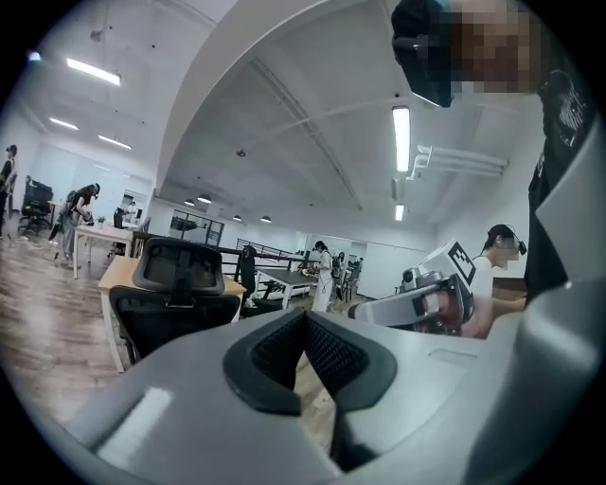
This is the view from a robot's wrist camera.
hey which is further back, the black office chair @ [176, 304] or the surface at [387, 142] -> The surface at [387, 142]
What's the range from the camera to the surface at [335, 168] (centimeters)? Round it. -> 321 centimeters
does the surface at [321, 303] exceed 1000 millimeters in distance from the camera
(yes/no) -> Yes
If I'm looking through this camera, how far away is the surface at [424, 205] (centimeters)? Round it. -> 338 centimeters
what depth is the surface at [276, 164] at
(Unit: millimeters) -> 3804 millimeters
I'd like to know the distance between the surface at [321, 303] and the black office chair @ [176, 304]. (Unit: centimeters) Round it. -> 264 centimeters
